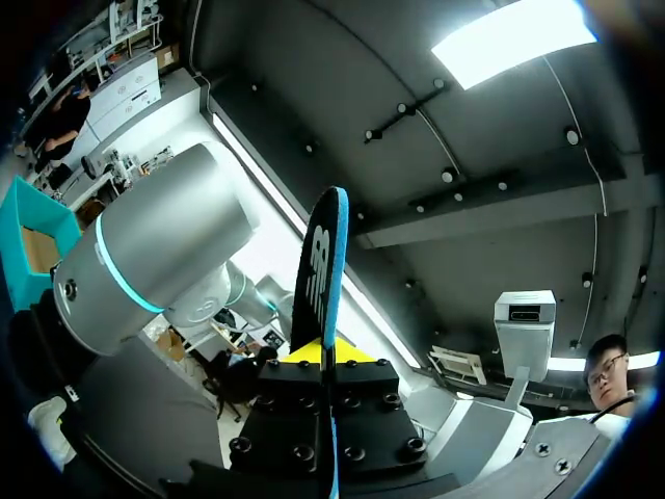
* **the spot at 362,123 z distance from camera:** 224cm
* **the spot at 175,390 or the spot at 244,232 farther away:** the spot at 175,390
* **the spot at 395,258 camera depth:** 356cm
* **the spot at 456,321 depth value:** 330cm
